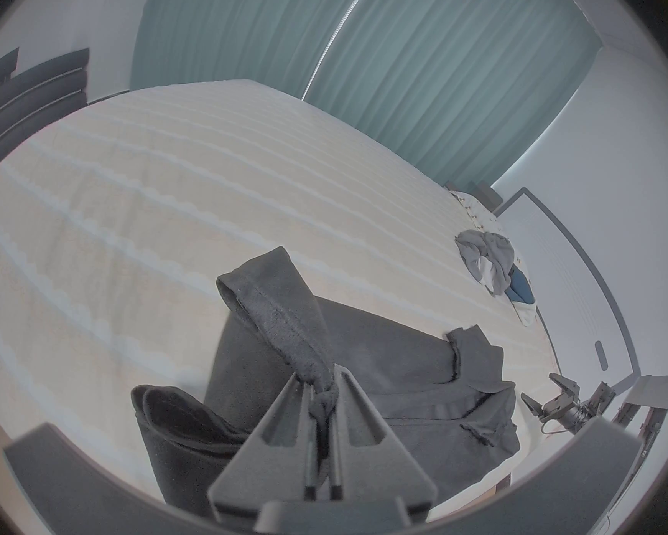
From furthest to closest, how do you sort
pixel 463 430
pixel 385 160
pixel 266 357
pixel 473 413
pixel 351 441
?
pixel 385 160 > pixel 473 413 > pixel 463 430 > pixel 266 357 > pixel 351 441

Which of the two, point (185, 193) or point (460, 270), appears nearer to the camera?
point (185, 193)

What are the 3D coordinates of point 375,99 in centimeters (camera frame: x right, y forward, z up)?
(30.2, 110.1, 113.4)

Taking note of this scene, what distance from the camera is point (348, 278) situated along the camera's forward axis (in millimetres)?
251

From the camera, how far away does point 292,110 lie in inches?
26.32

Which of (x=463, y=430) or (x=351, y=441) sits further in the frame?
(x=463, y=430)

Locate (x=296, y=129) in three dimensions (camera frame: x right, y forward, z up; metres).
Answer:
(-0.106, 0.507, 0.403)

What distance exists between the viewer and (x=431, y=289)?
0.343 m

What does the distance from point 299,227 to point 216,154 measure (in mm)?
192

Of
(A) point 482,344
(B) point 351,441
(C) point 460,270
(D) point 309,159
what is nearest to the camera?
(B) point 351,441

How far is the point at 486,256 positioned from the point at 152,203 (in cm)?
80.7

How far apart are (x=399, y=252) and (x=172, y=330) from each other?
34.4 cm

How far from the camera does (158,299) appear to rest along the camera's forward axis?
0.417ft

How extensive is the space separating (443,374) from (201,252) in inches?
12.46

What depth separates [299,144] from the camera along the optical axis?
0.437 meters

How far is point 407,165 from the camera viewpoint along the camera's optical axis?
101.3 cm

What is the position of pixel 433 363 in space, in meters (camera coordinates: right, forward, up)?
(0.127, 0.225, -0.121)

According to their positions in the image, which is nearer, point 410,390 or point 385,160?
point 410,390

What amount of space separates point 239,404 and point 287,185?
0.967ft

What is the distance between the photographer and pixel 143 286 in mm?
124

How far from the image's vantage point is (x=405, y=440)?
0.495ft

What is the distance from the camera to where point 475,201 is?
115.5cm

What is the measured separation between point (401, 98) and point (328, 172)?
1.251 metres
